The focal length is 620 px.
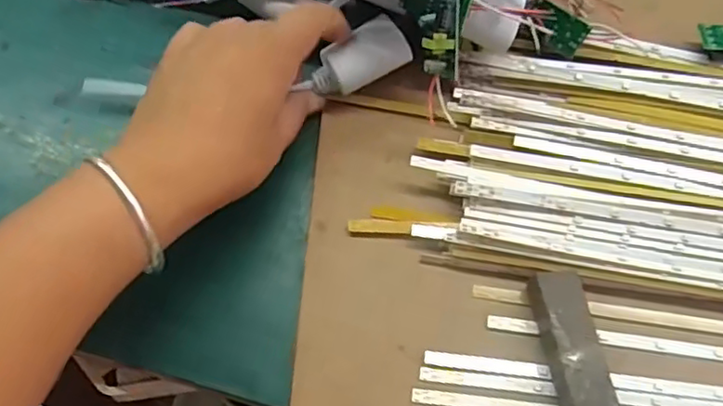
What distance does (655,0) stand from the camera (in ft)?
1.262

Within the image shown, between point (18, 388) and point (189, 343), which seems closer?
point (18, 388)

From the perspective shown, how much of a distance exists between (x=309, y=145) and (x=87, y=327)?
0.144 m

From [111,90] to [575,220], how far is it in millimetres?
259

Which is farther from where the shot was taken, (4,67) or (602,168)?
(4,67)

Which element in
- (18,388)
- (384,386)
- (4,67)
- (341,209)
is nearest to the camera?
(18,388)

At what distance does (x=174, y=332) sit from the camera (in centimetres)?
29.9

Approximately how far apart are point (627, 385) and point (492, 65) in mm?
175

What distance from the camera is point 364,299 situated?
30.4 cm

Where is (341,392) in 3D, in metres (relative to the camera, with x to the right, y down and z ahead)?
(-0.009, 0.085, 0.286)

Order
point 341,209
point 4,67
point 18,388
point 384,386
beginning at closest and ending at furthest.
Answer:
point 18,388 → point 384,386 → point 341,209 → point 4,67

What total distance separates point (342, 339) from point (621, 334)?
0.128 m

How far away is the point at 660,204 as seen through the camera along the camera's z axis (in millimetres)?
312

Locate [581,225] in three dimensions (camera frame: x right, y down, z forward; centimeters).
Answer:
(10.6, 1.0, 31.0)

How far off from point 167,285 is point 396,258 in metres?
0.115

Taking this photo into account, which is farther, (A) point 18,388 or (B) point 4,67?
(B) point 4,67

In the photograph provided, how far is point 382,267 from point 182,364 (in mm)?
106

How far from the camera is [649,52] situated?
0.360 metres

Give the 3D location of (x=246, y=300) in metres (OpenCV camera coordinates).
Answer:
(-0.057, 0.048, 0.307)

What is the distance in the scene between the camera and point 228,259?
0.315m

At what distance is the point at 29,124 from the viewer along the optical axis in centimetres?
34.7

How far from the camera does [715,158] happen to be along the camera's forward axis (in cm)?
32.1

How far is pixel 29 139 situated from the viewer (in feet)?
1.125
